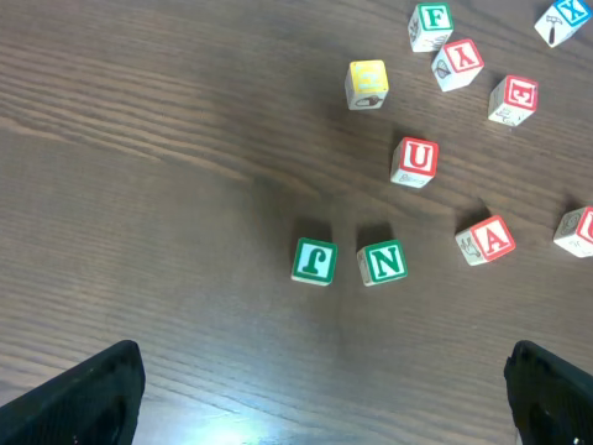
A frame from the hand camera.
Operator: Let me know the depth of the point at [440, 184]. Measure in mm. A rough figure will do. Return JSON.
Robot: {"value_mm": 352}
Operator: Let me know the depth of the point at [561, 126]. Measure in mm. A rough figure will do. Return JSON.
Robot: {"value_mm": 369}
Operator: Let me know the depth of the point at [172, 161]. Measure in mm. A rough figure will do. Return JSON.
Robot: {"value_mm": 349}
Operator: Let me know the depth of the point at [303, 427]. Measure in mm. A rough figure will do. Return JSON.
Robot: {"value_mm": 305}
